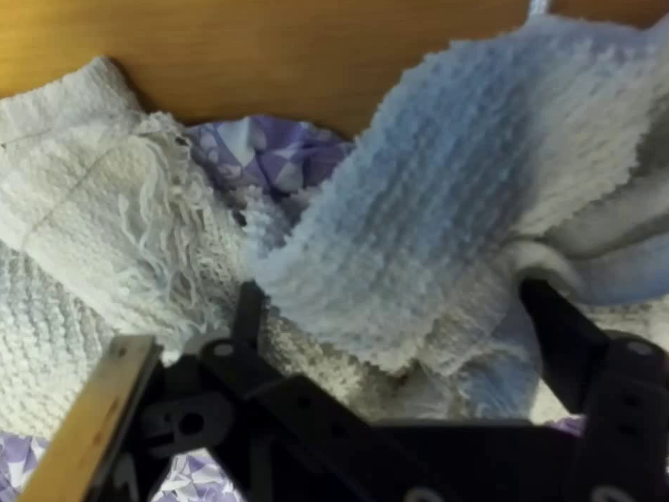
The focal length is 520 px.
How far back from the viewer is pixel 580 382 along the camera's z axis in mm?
123

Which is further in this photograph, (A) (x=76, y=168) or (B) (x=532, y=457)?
(A) (x=76, y=168)

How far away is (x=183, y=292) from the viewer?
159mm

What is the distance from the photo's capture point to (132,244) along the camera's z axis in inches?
6.22

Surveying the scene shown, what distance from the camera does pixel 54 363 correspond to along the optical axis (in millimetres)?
160

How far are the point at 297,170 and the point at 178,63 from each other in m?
0.056

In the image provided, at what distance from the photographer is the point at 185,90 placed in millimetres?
187

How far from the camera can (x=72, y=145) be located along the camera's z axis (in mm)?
165

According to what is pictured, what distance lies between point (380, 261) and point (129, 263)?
0.078m

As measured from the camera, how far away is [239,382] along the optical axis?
0.331ft

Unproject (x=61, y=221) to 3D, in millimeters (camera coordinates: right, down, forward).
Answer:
(-85, -9, 158)

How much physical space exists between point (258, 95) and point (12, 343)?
0.117 meters

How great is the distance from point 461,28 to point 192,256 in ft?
0.374

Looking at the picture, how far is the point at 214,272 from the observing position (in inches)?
6.41

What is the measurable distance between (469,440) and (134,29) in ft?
0.539

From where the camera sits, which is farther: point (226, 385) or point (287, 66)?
point (287, 66)

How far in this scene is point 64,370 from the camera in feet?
0.530

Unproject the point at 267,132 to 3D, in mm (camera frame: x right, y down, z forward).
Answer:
(-25, -44, 190)

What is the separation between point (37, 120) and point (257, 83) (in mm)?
81

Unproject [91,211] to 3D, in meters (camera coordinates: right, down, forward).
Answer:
(-0.076, -0.012, 0.159)

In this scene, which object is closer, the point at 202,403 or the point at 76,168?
the point at 202,403

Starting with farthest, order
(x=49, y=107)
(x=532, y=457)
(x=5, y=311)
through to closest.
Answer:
(x=49, y=107), (x=5, y=311), (x=532, y=457)

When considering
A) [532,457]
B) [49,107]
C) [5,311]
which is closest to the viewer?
[532,457]
